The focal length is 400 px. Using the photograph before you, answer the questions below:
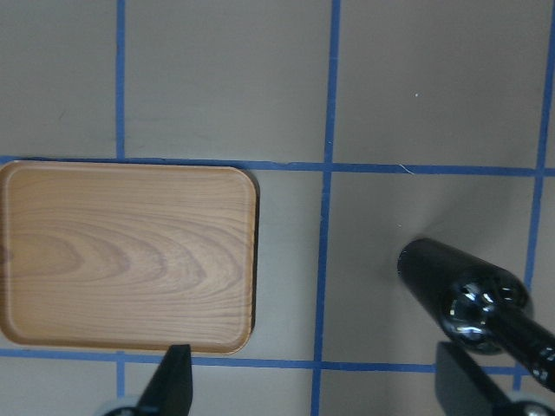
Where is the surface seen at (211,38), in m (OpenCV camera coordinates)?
(-0.080, -0.191, 0.454)

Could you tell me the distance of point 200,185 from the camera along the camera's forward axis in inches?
18.44

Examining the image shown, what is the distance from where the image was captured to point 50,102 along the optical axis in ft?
1.525

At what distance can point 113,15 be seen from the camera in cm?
45.4

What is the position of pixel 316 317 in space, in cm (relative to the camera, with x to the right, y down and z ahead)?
(4.3, 13.3, 48.2)

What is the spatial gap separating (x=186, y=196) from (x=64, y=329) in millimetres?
225

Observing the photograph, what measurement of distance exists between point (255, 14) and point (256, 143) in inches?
5.66

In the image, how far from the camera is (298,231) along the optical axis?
1.551 feet

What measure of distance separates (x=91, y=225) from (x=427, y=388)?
1.475ft

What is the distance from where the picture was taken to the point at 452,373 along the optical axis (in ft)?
0.441

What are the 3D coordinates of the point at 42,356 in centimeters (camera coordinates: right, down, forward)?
(-29.4, 18.5, 49.3)

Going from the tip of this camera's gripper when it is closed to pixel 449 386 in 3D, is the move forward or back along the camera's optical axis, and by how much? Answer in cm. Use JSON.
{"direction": "back", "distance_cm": 2.4}

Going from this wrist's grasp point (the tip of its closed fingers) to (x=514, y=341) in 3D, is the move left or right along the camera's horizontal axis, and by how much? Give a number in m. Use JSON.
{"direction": "right", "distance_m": 0.144}

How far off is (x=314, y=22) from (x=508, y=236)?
33.2 centimetres

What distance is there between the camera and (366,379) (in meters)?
0.488

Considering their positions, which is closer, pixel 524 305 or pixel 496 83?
pixel 524 305

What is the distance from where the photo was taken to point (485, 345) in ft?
1.006

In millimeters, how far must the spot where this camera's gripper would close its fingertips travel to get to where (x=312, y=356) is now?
350

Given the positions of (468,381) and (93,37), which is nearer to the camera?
(468,381)

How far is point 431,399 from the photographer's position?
0.489 metres

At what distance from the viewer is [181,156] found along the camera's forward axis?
18.40 inches

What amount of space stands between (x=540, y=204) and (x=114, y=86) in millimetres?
510

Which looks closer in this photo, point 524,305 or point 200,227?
point 524,305

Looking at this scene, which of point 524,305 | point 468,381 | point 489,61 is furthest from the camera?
point 489,61

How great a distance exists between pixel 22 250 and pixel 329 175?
0.378 meters

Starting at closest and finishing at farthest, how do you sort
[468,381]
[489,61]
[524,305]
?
1. [468,381]
2. [524,305]
3. [489,61]

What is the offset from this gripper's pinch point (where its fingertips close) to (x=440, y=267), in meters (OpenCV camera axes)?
(0.130, -0.005, 0.197)
